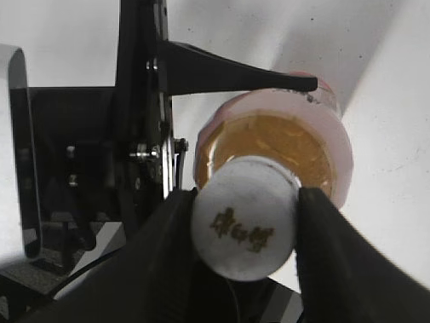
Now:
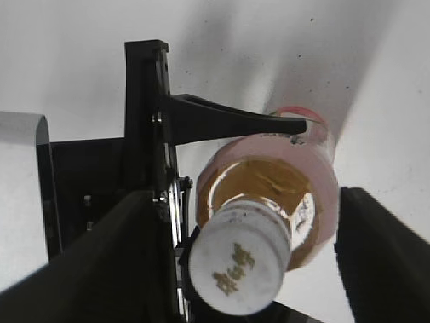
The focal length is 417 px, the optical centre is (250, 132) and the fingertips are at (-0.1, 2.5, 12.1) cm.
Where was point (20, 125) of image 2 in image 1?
out of view
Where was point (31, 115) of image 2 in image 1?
[5, 46]
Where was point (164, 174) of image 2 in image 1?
[158, 130]
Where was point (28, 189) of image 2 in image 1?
out of view
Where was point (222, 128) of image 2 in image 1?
[226, 81]
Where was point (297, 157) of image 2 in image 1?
[312, 116]
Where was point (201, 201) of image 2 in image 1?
[201, 157]
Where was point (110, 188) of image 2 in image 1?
[96, 139]
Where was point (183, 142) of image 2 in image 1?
[180, 93]
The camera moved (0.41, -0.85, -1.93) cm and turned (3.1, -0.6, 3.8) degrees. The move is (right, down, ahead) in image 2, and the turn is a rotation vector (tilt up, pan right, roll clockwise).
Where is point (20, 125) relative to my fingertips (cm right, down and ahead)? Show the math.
Same point in image 1: out of view, so can't triangulate
Estimated depth: about 13.6 cm
Right of the camera = (x - centre x) * depth / focal length = (20 - 250) * 13.6 / 417 = -7.5 cm
Down from the camera = (y - centre y) * depth / focal length = (125 - 132) * 13.6 / 417 = -0.2 cm
From the fingertips = (right, down, depth) - fingertips = (-7.5, -0.2, 13.6) - (-0.1, 2.5, 12.1) = (-7.4, -2.7, 1.5) cm
If I closed now, would that point be between the fingertips? no
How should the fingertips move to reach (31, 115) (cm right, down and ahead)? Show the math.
Same point in image 1: (5, 46)
Lens distortion: small
Corrected for the turn = (5, 46) rotated by (-3.1, 0.6, -3.8) degrees = (9, 86)
Parallax in y = 86 - 115 = -29 px
Pixels from centre = 86 - 132 = -46 px
Depth = (focal length * move down - pixels from centre * move ahead) / parallax = (417 * (-0.85) - (-46) * (-1.93)) / (-29) = (-354.45 - 88.78) / (-29) = -443.23 / (-29) = 15.3 cm
Right of the camera = (x - centre x) * depth / focal length = (31 - 250) * 15.3 / 417 = -8.0 cm
Down from the camera = (y - centre y) * depth / focal length = (115 - 132) * 15.3 / 417 = -0.6 cm
From the fingertips = (right, down, depth) - fingertips = (-8.0, -0.6, 15.3) - (-0.1, 2.5, 12.1) = (-7.9, -3.1, 3.2) cm
If I closed now, would that point be between the fingertips? no
